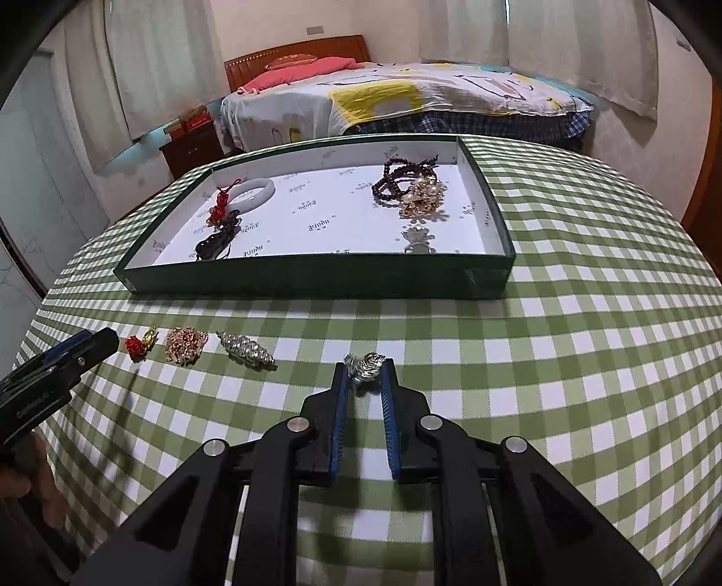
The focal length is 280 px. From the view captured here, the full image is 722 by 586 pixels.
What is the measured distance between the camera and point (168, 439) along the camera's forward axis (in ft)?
0.385

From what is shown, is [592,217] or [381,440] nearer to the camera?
[381,440]

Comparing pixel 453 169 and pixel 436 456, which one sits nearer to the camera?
pixel 436 456

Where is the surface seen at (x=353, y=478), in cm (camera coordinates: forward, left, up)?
(10.2, 0.5, -7.6)

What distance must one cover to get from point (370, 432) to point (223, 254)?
0.193 meters

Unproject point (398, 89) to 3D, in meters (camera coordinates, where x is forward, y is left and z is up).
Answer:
(0.471, -0.075, 0.465)

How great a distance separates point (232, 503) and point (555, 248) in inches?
9.52

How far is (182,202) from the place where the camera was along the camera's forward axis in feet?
0.896

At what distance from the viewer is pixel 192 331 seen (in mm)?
159

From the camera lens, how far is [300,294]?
17.2 cm

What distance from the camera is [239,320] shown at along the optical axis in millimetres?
169

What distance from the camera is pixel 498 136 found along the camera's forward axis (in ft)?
2.262

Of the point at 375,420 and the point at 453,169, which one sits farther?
the point at 453,169

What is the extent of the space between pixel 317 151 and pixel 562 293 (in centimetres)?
29.2

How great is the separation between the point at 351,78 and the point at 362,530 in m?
0.994

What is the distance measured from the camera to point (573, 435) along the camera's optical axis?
0.094m

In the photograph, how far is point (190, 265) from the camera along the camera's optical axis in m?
0.161

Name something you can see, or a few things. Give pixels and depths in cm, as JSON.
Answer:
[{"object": "green tray", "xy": [315, 281], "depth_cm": 16.0}, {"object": "gold brooch", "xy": [185, 345], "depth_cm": 15.1}, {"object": "small silver flower brooch", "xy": [367, 366], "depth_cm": 13.2}, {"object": "silver leaf brooch", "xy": [246, 354], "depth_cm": 14.2}, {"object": "red knot charm", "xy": [135, 345], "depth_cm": 15.2}]
